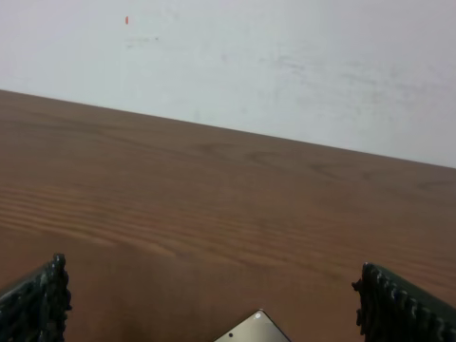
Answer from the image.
With respect to the gripper, is the phone located on the left or on the right?
Answer: right
End effector frame, image vertical: up or down toward the phone?
Answer: down
